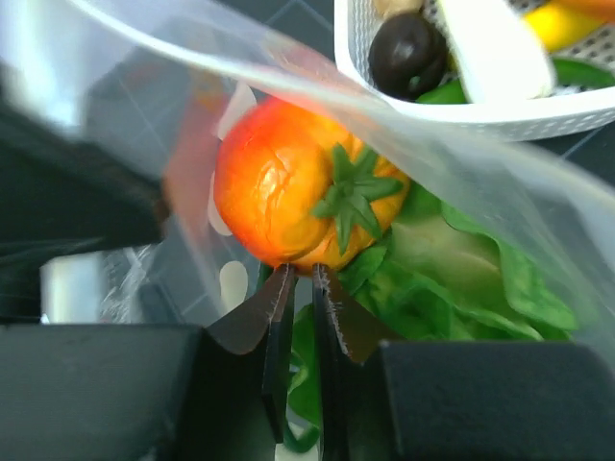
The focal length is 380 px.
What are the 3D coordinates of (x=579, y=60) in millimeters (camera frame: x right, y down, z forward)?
(204, -128, 281)

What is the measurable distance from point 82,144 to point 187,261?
28.9cm

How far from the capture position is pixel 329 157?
0.138 metres

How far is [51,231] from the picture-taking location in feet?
0.273

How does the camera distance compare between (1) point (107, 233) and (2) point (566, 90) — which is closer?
(1) point (107, 233)

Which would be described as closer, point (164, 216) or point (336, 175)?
point (164, 216)

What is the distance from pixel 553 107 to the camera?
0.695 feet

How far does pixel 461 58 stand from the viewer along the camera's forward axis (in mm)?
256

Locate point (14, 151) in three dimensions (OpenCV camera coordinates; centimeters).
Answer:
(-5.7, -1.5, 7.2)

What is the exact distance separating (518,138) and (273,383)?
0.902 ft

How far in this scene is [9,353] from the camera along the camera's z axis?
3.3 centimetres

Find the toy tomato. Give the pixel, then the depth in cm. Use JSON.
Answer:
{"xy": [279, 192], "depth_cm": 13.1}

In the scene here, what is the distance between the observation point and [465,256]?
0.495 ft

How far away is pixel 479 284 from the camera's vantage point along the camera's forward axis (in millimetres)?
147

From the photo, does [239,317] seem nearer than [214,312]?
Yes

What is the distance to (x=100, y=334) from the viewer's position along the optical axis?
3.5 cm

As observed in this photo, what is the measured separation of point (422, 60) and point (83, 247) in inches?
10.69
